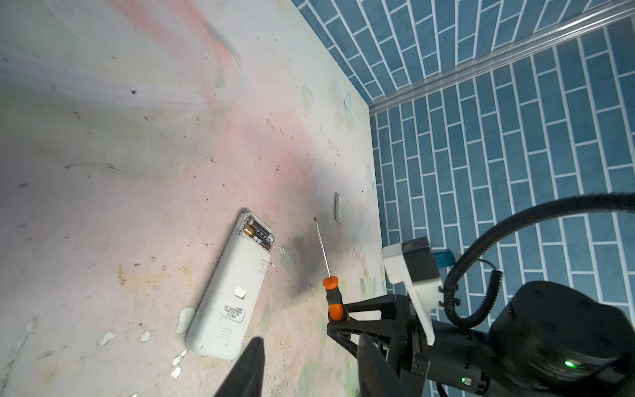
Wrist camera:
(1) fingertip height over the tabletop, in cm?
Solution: 14.6 centimetres
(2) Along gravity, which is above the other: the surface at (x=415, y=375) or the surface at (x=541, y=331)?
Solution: the surface at (x=541, y=331)
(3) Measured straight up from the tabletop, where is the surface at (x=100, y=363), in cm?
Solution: 0.0 centimetres
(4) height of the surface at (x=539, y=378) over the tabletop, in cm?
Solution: 24.0 centimetres
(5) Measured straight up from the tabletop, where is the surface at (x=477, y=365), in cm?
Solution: 20.7 centimetres
